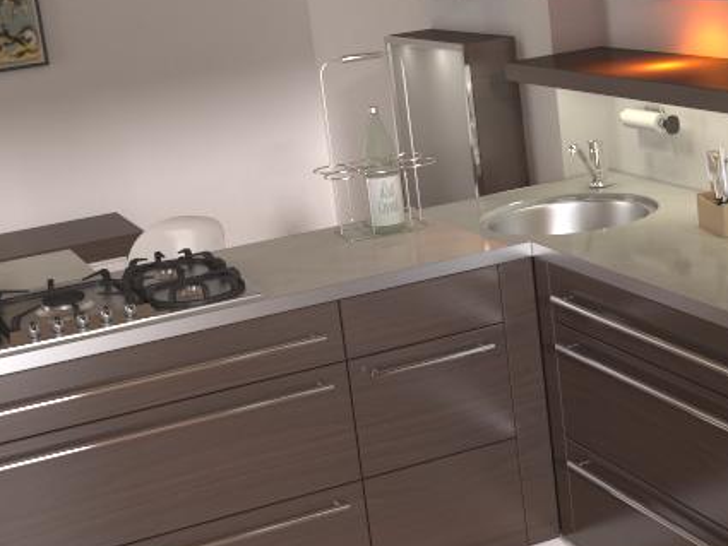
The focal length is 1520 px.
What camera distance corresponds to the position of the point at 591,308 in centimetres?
334

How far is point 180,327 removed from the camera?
3284 mm

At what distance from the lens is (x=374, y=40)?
5772 millimetres

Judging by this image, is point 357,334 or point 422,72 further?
point 422,72

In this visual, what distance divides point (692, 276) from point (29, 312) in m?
1.42

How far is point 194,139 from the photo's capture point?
633 cm

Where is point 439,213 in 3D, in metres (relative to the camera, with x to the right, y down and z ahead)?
(0.20, -0.16, 4.00)

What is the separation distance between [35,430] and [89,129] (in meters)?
3.12

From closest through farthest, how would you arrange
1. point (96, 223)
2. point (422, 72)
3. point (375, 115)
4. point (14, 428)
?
point (14, 428) → point (375, 115) → point (422, 72) → point (96, 223)

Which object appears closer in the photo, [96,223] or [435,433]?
[435,433]

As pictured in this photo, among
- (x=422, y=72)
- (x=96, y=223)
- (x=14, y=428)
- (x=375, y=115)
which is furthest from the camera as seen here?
(x=96, y=223)

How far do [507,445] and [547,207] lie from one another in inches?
27.9

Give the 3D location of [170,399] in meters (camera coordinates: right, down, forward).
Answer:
(-0.41, 0.27, 3.30)

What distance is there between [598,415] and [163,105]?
330 cm

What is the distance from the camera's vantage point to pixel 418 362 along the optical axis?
3472mm

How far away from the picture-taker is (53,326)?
324cm

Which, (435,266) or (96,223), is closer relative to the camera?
(435,266)

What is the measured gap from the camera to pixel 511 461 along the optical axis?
364 centimetres

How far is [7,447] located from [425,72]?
6.30 feet

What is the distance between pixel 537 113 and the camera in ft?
14.1

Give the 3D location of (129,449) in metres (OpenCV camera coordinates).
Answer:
(-0.50, 0.38, 3.29)

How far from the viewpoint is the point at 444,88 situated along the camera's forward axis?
4.47m

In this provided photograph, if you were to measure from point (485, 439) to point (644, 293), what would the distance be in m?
0.68
